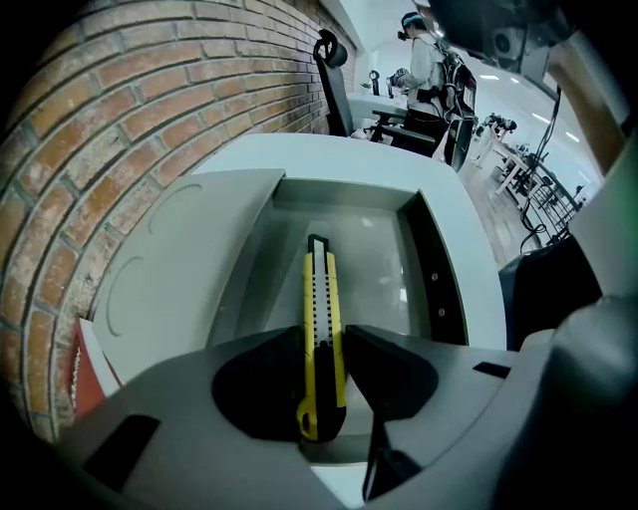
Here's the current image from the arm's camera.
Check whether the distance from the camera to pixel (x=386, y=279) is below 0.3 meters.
Yep.

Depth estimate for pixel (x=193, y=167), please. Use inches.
10.2 inches.

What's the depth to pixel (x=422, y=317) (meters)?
0.114 meters.

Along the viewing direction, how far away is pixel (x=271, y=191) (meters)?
0.132 meters.

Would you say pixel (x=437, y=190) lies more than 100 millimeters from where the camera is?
Yep.

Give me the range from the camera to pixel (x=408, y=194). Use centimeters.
15.2 centimeters.

